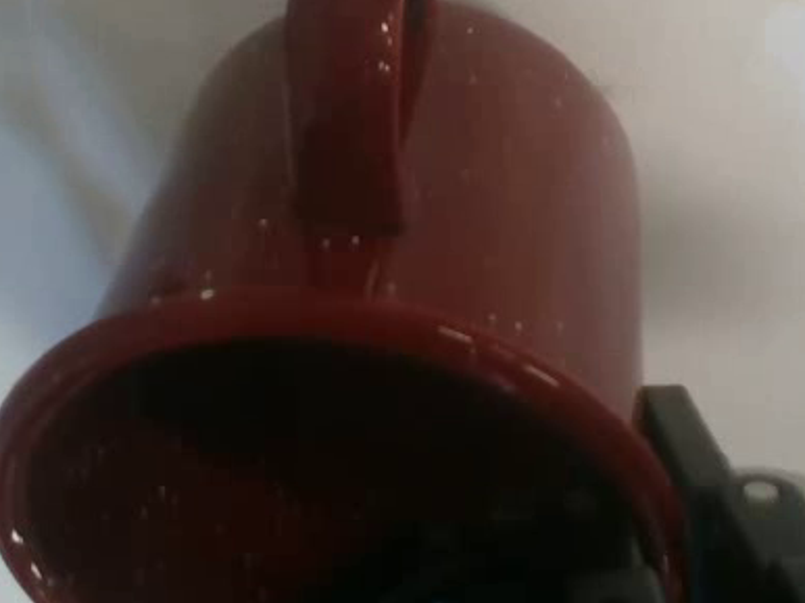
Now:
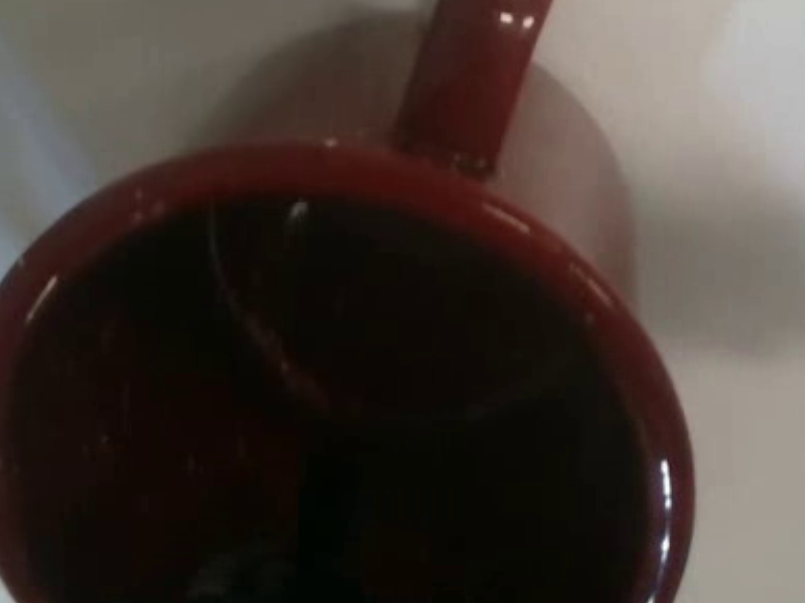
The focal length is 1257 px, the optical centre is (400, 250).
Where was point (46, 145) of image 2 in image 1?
[84, 48]
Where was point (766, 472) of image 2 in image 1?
[780, 370]
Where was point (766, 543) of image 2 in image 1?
[779, 442]
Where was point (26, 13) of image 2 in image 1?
out of view
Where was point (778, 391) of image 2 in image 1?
[793, 289]
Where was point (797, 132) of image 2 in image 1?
out of view
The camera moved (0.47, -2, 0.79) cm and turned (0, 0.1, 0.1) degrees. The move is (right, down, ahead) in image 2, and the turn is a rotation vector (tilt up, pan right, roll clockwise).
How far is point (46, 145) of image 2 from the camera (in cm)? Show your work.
Match in image 1: (84, 48)
Lens distortion: small
Corrected for the turn = (84, 48) rotated by (0, -0.1, -0.1) degrees = (81, 48)
Disparity in y = 48 - 145 = -97 px
Pixels from centre = 48 - 250 = -202 px
Depth = (focal length * move down - pixels from centre * move ahead) / disparity = (1257 * (-2) - (-202) * 0.79) / (-97) = (-2514 - (-159.58)) / (-97) = -2354.42 / (-97) = 24.3 cm
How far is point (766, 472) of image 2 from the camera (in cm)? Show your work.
Match in image 1: (780, 370)
Lens distortion: small
Corrected for the turn = (780, 370) rotated by (0, -0.1, -0.1) degrees = (778, 369)
Disparity in y = 369 - 472 = -103 px
Pixels from centre = 369 - 250 = 119 px
Depth = (focal length * move down - pixels from centre * move ahead) / disparity = (1257 * (-2) - 119 * 0.79) / (-103) = (-2514 - 94.01) / (-103) = -2608.01 / (-103) = 25.3 cm
